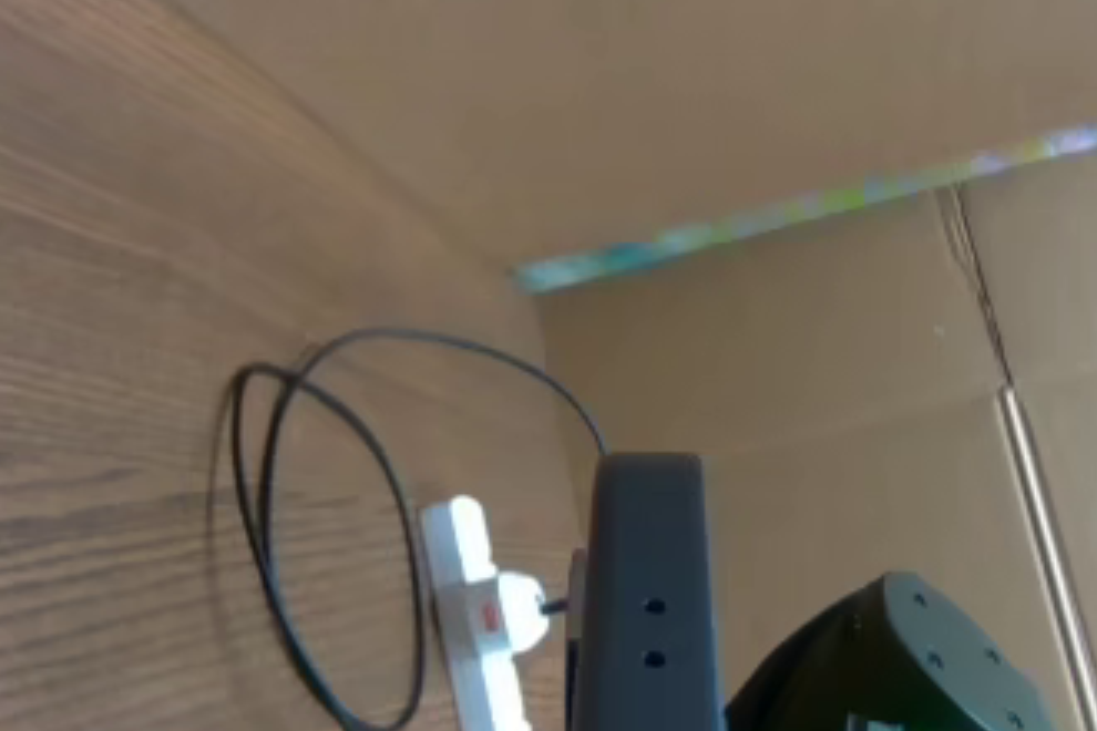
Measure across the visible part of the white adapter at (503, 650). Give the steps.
True span ≈ 6.0 cm
Edge pixels: (445, 661), (537, 644)
Apparent span = √((537 − 445)² + (661 − 644)²) = 94 px
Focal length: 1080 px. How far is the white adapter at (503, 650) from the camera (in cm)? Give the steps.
Distance = focal length × true span / apparent span = 1080 × 6.0 / 94 = 68.9 cm
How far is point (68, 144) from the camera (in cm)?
44.3
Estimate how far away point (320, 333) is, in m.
0.63
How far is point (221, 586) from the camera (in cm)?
47.3
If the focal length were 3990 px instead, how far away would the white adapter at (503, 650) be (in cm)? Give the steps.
Distance = focal length × true span / apparent span = 3990 × 6.0 / 94 = 254.7 cm
